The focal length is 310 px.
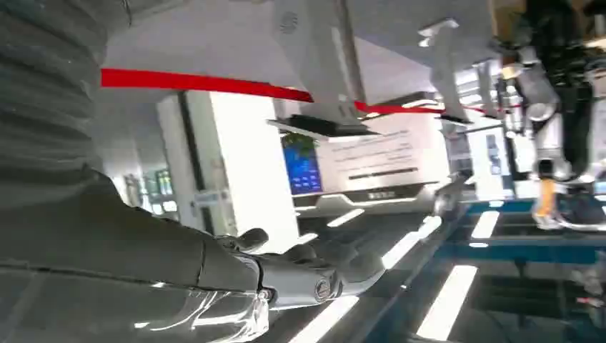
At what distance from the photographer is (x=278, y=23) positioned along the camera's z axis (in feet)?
4.307

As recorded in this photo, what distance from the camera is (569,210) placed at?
1.621m

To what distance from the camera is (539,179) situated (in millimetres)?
1477

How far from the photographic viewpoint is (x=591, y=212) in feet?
5.069

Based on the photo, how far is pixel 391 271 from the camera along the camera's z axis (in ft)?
12.618

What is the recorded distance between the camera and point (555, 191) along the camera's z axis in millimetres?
1591

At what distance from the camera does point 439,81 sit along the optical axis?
122.57 inches

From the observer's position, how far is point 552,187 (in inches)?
62.17
